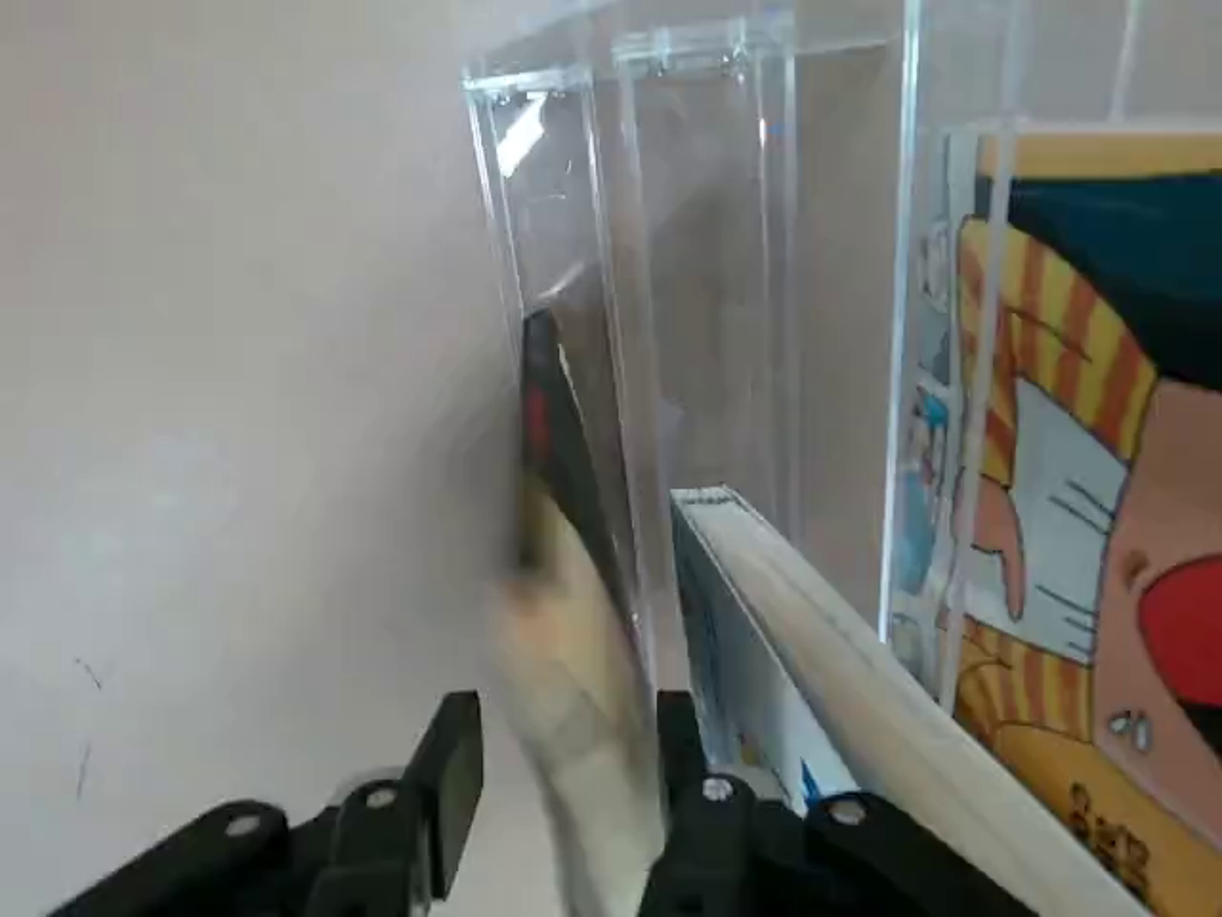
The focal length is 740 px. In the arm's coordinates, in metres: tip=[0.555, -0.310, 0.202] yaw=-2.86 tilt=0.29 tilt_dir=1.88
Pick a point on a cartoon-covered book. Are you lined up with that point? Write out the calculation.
Cartoon-covered book: pixel (1070, 478)
Going straight down, the gripper lands at: (575, 677)
Error right in the picture ≈ 0.081 m
Error up in the picture ≈ 0.063 m
Picture right, in the arm's axes = (cos(yaw), sin(yaw)) = (cos(-2.86), sin(-2.86)) = (-0.961, -0.278)
Picture up, in the arm's axes = (-sin(yaw), cos(yaw)) = (0.278, -0.961)
Move = error right · picture right + error up · picture up = 0.081 · (-0.961, -0.278) + 0.063 · (0.278, -0.961) = (-0.060, -0.083) m
Target = tip + move = (0.555, -0.310) + (-0.060, -0.083) = (0.495, -0.393) m
Length of the move = √((-0.060)² + (-0.083)²) = 0.102 m
Lined up (within 0.02 m)? 0.102 ≥ 0.02, so no
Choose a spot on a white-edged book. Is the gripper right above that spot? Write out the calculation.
White-edged book: pixel (820, 652)
Going straight down, the gripper lands at: (575, 677)
Error right in the picture ≈ 0.056 m
Error up in the picture ≈ 0.004 m
Picture right, in the arm's axes = (cos(yaw), sin(yaw)) = (cos(-2.86), sin(-2.86)) = (-0.961, -0.278)
Picture up, in the arm's axes = (-sin(yaw), cos(yaw)) = (0.278, -0.961)
Move = error right · picture right + error up · picture up = 0.056 · (-0.961, -0.278) + 0.004 · (0.278, -0.961) = (-0.053, -0.019) m
Target = tip + move = (0.555, -0.310) + (-0.053, -0.019) = (0.502, -0.329) m
Length of the move = √((-0.053)² + (-0.019)²) = 0.056 m
Lined up (within 0.02 m)? 0.056 ≥ 0.02, so no
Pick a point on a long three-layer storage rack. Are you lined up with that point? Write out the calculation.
Long three-layer storage rack: pixel (631, 115)
Going straight down, the gripper lands at: (575, 677)
Error right in the picture ≈ 0.018 m
Error up in the picture ≈ 0.122 m
Picture right, in the arm's axes = (cos(yaw), sin(yaw)) = (cos(-2.86), sin(-2.86)) = (-0.961, -0.278)
Picture up, in the arm's axes = (-sin(yaw), cos(yaw)) = (0.278, -0.961)
Move = error right · picture right + error up · picture up = 0.018 · (-0.961, -0.278) + 0.122 · (0.278, -0.961) = (0.017, -0.122) m
Target = tip + move = (0.555, -0.310) + (0.017, -0.122) = (0.572, -0.432) m
Length of the move = √(0.017² + (-0.122)²) = 0.123 m
Lined up (within 0.02 m)? 0.123 ≥ 0.02, so no
